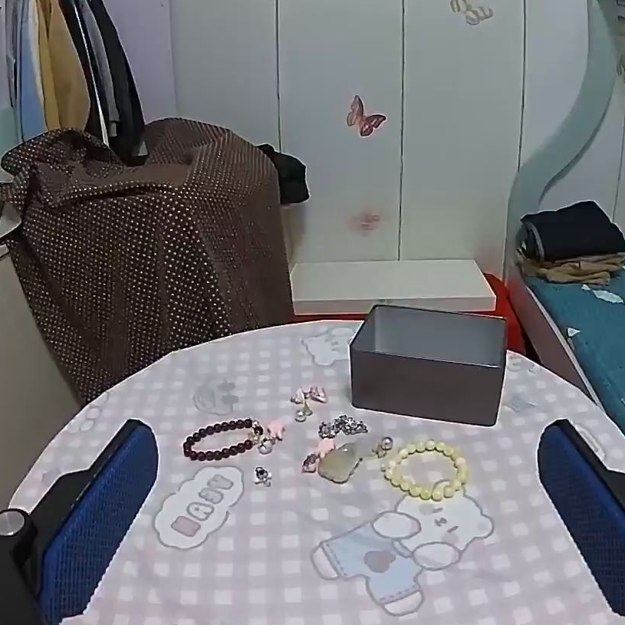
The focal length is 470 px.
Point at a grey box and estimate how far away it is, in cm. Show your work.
Position in the image: (418, 361)
Edges: (351, 355), (504, 373)
Size in pixels = √((504 - 351)² + (373 - 355)²) = 154 px
True size ≈ 13.9 cm
Distance = focal length · true size / size in pixels = 470 · 13.9 / 154 = 42.4 cm
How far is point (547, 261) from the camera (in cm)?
131.5
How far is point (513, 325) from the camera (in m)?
1.356
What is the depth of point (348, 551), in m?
0.305
